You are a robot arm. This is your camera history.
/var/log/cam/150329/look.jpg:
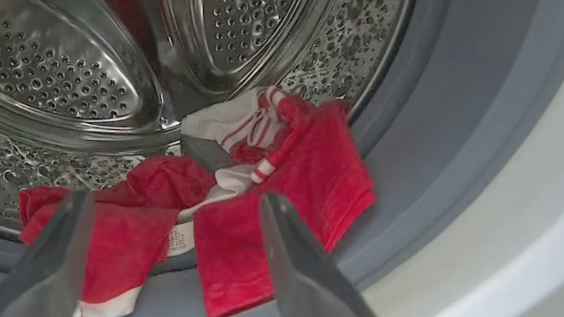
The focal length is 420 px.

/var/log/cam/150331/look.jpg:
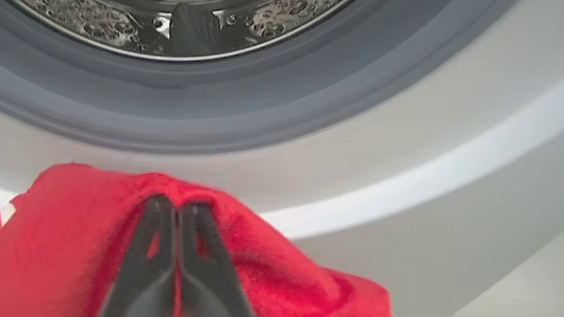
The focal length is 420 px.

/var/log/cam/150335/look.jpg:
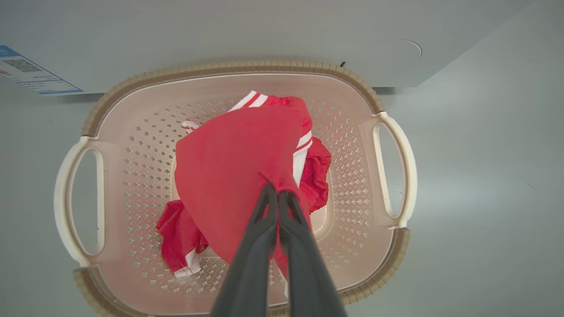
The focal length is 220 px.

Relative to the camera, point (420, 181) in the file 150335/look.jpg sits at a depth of 421 mm.
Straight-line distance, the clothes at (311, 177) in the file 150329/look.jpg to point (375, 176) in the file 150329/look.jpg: 34 mm.
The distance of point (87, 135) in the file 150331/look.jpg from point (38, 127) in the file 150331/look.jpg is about 28 mm.
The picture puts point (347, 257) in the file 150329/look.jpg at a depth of 210 mm.
